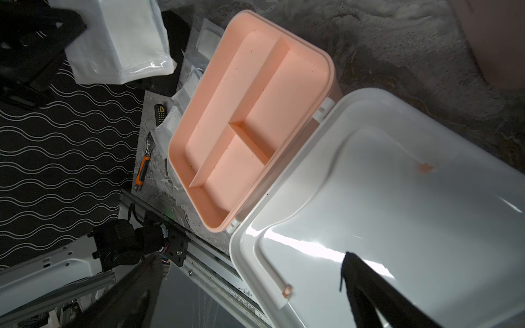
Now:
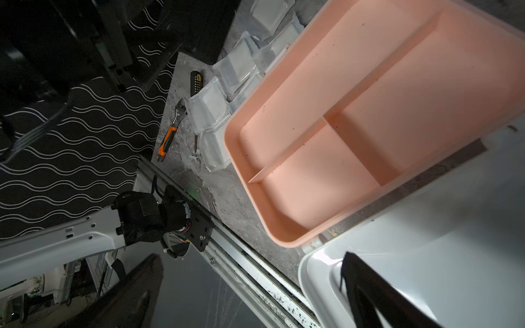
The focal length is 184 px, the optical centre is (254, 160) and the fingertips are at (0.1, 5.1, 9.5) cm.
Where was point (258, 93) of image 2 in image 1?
[189, 114]
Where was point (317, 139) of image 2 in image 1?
[234, 142]
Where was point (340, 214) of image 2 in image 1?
[245, 194]
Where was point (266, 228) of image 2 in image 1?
[203, 221]
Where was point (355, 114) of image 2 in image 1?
[253, 118]
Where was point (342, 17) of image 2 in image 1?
[238, 47]
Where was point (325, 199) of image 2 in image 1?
[243, 187]
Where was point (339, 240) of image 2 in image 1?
[253, 215]
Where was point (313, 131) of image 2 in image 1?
[228, 136]
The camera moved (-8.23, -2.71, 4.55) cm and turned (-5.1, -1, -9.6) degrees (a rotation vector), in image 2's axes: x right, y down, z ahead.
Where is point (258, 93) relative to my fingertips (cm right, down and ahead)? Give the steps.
Match in image 1: (189, 114)
Lens distortion: small
Without the rotation = (189, 114) rotated by (5.1, 1, 9.6) degrees = (201, 86)
Parallax in x = 201 - 258 = -57 px
Pixels from centre = 201 - 254 = -53 px
Depth = (focal length * move right - pixels from centre * move ahead) / parallax = (184 * (-8.23) - (-53) * 4.55) / (-57) = (-1514.32 - (-241.15)) / (-57) = -1273.17 / (-57) = 22.3 cm
Right of the camera: about 0.5 cm
Down from the camera: about -7.6 cm
Offset = (right, down, depth) - fingertips = (0.5, -7.6, 22.3) - (0.1, 5.1, 9.5) = (0.4, -12.7, 12.8) cm
If I closed now, would that point be between the fingertips? no
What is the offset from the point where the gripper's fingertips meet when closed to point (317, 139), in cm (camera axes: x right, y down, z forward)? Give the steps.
Match in image 1: (234, 142)
Lens distortion: small
Without the rotation = (234, 142) rotated by (5.1, 1, 9.6) degrees = (242, 123)
Parallax in x = 242 - 317 = -75 px
Pixels from centre = 242 - 254 = -12 px
Depth = (focal length * move right - pixels from centre * move ahead) / parallax = (184 * (-8.23) - (-12) * 4.55) / (-75) = (-1514.32 - (-54.6)) / (-75) = -1459.72 / (-75) = 19.5 cm
Right of the camera = (x - centre x) * depth / focal length = (317 - 254) * 19.5 / 184 = 6.7 cm
Down from the camera = (y - centre y) * depth / focal length = (139 - 160) * 19.5 / 184 = -2.2 cm
Offset = (right, down, depth) - fingertips = (6.7, -2.2, 19.5) - (0.1, 5.1, 9.5) = (6.6, -7.3, 10.0) cm
If I closed now, would that point be between the fingertips? no
